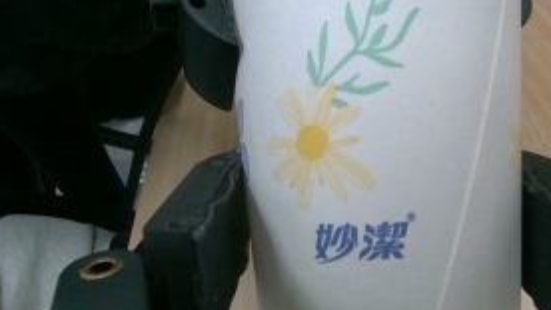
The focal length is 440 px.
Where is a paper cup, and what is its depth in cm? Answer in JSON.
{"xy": [376, 1], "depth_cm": 6.9}
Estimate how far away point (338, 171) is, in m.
0.072
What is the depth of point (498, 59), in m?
0.073
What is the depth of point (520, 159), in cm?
8.0
